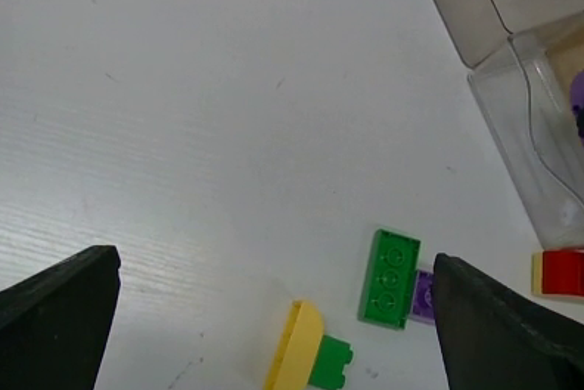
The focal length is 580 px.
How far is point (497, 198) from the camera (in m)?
0.44
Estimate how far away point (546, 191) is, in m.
0.42
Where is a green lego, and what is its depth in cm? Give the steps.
Location: (394, 253)
Edge pixels: (382, 324), (399, 236)
Apparent size = √((399 - 382)² + (324 - 236)²) = 90 px
Actual size ≈ 6.2 cm
Depth = focal length × actual size / apparent size = 580 × 6.2 / 90 = 40.0 cm
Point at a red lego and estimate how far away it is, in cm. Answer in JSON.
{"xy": [575, 274], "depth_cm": 40.8}
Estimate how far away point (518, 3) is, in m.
0.48
